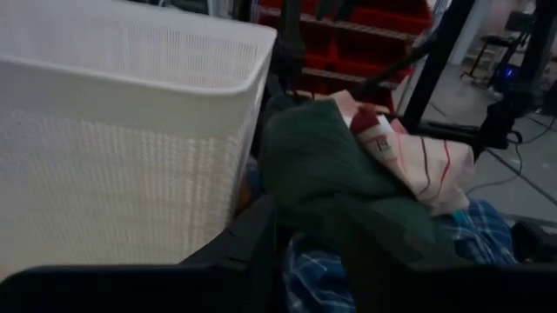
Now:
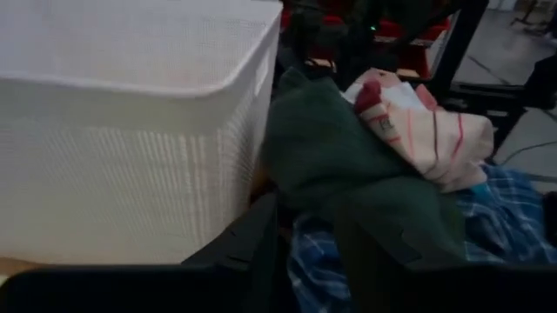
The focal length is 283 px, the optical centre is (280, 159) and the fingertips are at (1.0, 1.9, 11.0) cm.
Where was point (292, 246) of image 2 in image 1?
[289, 266]
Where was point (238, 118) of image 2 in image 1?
[243, 129]
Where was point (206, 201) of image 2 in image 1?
[205, 213]
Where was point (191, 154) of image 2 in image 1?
[197, 159]
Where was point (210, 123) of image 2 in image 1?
[222, 127]
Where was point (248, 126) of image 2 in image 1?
[245, 142]
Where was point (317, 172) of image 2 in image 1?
[319, 187]
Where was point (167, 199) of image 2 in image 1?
[164, 208]
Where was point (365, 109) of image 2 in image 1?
[362, 130]
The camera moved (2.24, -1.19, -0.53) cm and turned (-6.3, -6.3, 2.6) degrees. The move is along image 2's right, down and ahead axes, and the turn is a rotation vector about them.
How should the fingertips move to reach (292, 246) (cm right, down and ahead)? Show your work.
Same point in image 1: (289, 266)
Lens distortion: small
Corrected for the turn = (289, 266) rotated by (6.3, 6.3, -2.6) degrees = (324, 231)
Shift in x = 324 - 292 = 32 px
Pixels from centre = 324 - 280 = 44 px
Depth = (focal length * move right - pixels from centre * move ahead) / shift = (283 * 2.24 - 44 * (-0.53)) / 32 = (633.92 - (-23.32)) / 32 = 657.24 / 32 = 20.5 cm
Right of the camera = (x - centre x) * depth / focal length = (292 - 280) * 20.5 / 283 = 0.9 cm
Down from the camera = (y - centre y) * depth / focal length = (246 - 159) * 20.5 / 283 = 6.3 cm
From the fingertips = (right, down, depth) - fingertips = (0.9, 6.3, 20.5) - (1.0, 1.9, 11.0) = (-0.1, 4.4, 9.5) cm
Would closing now pinch that exact spot? no
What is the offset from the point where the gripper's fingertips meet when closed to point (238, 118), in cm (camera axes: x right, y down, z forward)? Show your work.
Same point in image 1: (243, 129)
Lens distortion: small
Corrected for the turn = (243, 129) rotated by (6.3, 6.3, -2.6) degrees = (272, 98)
Shift in x = 272 - 238 = 34 px
Pixels from centre = 272 - 280 = -8 px
Depth = (focal length * move right - pixels from centre * move ahead) / shift = (283 * 2.24 - (-8) * (-0.53)) / 34 = (633.92 - 4.24) / 34 = 629.68 / 34 = 18.5 cm
Right of the camera = (x - centre x) * depth / focal length = (238 - 280) * 18.5 / 283 = -2.7 cm
Down from the camera = (y - centre y) * depth / focal length = (118 - 159) * 18.5 / 283 = -2.7 cm
From the fingertips = (right, down, depth) - fingertips = (-2.7, -2.7, 18.5) - (1.0, 1.9, 11.0) = (-3.7, -4.6, 7.5) cm
Would closing now pinch that exact spot? no
